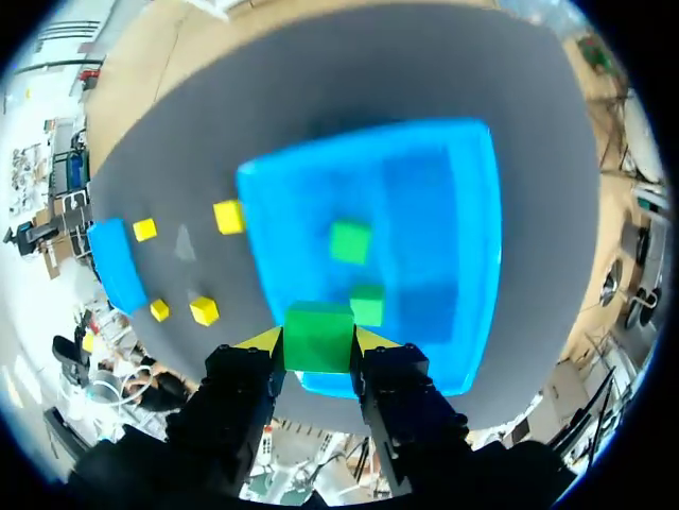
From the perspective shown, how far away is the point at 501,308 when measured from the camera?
182 mm

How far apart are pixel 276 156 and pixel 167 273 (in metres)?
0.355

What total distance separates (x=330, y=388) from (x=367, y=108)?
0.270 m

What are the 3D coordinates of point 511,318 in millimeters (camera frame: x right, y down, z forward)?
(211, 80, 180)

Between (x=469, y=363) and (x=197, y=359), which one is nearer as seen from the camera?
(x=469, y=363)

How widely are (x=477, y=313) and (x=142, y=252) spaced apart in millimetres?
554

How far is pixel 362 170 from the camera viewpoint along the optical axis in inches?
7.18

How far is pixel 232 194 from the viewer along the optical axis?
0.786 ft

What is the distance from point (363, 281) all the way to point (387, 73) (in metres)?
0.201

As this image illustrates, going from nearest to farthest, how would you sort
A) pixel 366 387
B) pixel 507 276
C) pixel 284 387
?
pixel 366 387 < pixel 507 276 < pixel 284 387

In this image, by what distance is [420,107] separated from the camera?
0.154m

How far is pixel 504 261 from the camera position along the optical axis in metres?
0.167

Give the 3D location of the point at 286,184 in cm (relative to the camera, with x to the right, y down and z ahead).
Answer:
(-3.6, -5.8, 19.9)

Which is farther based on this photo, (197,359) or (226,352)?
(197,359)

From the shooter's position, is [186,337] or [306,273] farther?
[186,337]

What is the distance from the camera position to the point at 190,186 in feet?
0.842

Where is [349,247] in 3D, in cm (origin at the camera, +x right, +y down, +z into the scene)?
(1.9, -0.1, 17.8)

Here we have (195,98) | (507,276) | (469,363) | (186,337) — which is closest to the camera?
(469,363)

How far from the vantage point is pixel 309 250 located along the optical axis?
0.737 ft

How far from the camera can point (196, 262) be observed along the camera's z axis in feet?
0.979

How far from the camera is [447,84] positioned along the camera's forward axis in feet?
0.451

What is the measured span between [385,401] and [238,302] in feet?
0.907

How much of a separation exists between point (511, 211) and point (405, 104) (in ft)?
0.448
